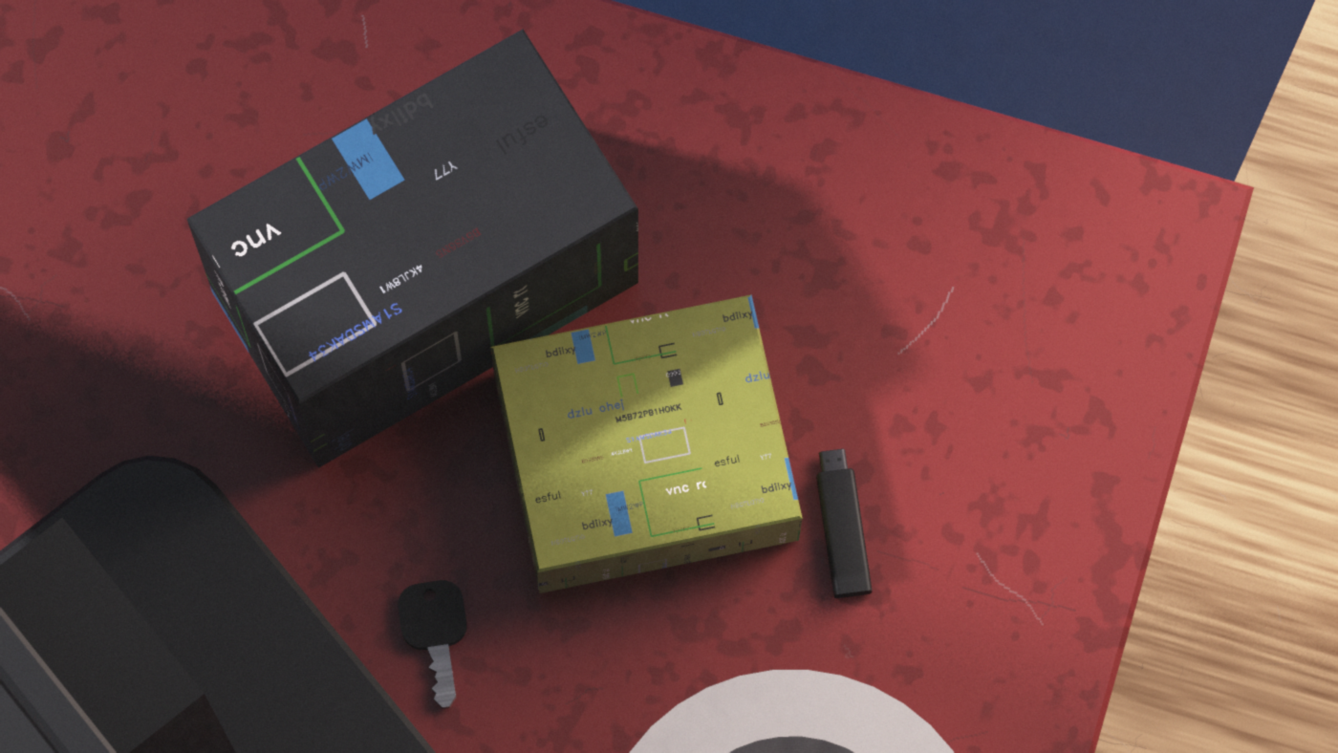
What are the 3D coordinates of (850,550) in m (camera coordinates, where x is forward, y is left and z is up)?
(1.210, -0.056, -0.054)

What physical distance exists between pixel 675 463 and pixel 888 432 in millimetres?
75

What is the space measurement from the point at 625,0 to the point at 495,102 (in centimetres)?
44.2

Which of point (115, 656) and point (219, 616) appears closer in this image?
point (115, 656)

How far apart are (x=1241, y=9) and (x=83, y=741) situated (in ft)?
2.51

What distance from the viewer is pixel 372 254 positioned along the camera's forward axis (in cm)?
116.3

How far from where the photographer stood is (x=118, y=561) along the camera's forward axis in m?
1.20

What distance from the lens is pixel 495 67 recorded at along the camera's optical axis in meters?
1.18

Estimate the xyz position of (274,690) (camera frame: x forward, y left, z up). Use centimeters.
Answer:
(119.2, 12.0, -9.5)

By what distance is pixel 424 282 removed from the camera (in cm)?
116.0

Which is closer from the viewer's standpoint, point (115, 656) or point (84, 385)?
point (115, 656)

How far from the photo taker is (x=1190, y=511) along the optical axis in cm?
190.5

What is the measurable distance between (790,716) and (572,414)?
0.12 meters

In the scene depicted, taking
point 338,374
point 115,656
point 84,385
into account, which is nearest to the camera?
point 115,656

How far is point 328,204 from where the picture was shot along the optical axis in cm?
116.7

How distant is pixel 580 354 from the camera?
1.20 metres

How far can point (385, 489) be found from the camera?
4.004 feet
